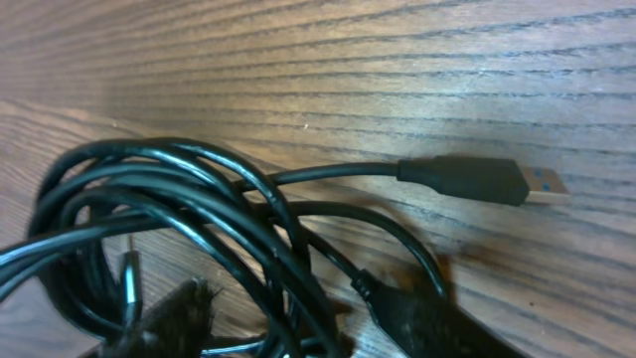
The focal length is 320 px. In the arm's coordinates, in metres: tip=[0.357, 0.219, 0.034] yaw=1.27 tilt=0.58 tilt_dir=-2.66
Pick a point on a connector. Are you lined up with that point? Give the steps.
Connector: pixel (484, 179)
Spot straight below the gripper: (314, 295)
Offset right in the picture ≈ 0.045 m
Offset up in the picture ≈ 0.035 m
Picture right, in the arm's axes = (cos(yaw), sin(yaw)) = (cos(1.27), sin(1.27)) = (0.296, 0.955)
Picture up, in the arm's axes = (-sin(yaw), cos(yaw)) = (-0.955, 0.296)
Move = offset right × picture right + offset up × picture up = 0.045 × (0.296, 0.955) + 0.035 × (-0.955, 0.296) = (-0.020, 0.053) m
New position = tip + move = (0.357, 0.219) + (-0.020, 0.053) = (0.337, 0.272) m
Distance to move = √((-0.020)² + 0.053²) = 0.057 m
Lined up (within 0.02 m)? 0.057 ≥ 0.02, so no
